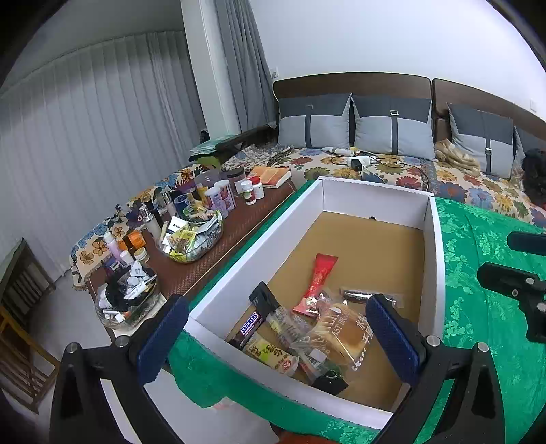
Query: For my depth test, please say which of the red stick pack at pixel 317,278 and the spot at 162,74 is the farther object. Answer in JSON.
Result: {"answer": "spot at 162,74"}
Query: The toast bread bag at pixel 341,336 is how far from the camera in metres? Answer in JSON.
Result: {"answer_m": 0.226}
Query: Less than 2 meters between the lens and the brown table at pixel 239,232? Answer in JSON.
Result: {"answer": true}
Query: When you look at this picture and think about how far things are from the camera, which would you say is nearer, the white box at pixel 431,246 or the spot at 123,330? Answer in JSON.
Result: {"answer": "white box at pixel 431,246"}
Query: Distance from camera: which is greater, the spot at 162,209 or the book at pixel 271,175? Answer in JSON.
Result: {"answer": "book at pixel 271,175"}
